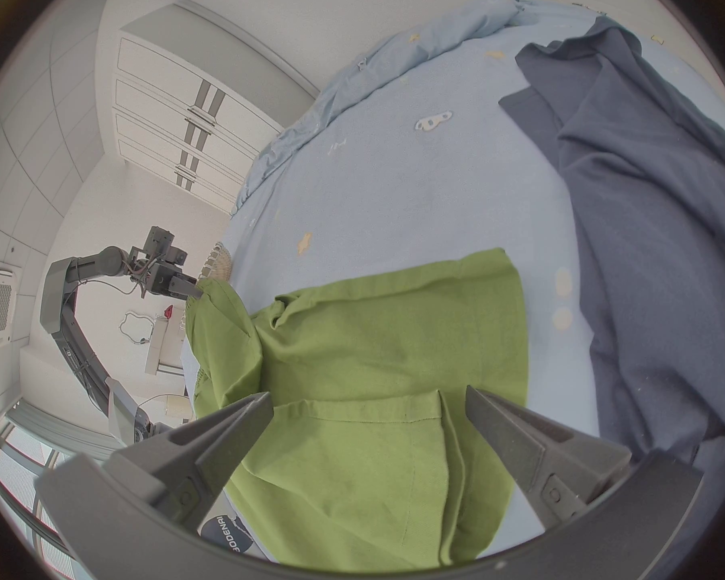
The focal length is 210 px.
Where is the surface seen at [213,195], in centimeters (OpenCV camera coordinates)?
(-158.0, -100.1, 179.7)

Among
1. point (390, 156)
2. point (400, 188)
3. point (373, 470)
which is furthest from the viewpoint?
point (390, 156)

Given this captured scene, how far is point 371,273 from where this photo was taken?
0.579 feet

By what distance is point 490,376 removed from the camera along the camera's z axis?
0.277 feet

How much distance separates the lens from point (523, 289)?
0.314 feet

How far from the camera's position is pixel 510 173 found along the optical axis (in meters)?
0.121

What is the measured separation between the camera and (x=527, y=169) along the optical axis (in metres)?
0.113

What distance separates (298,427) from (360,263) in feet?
0.506

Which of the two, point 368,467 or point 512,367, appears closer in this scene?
point 512,367

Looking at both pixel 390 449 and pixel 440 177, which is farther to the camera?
pixel 440 177

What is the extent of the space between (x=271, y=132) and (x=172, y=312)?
2.685 metres

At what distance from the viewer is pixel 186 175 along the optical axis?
1500mm

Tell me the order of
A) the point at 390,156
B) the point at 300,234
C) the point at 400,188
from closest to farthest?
1. the point at 400,188
2. the point at 390,156
3. the point at 300,234

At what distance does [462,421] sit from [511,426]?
41mm

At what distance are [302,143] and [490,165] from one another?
66.8 cm

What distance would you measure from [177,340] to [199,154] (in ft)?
7.842

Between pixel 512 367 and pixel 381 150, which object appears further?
pixel 381 150

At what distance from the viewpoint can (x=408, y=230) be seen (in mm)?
168

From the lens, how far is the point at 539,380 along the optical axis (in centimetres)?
7.6

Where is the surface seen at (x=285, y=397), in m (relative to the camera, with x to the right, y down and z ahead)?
(-0.072, 0.100, 0.174)

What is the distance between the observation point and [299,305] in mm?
163

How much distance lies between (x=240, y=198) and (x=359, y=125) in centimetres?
99.0

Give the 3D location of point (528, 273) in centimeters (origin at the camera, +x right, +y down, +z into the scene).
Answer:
(9.2, -0.9, 9.6)
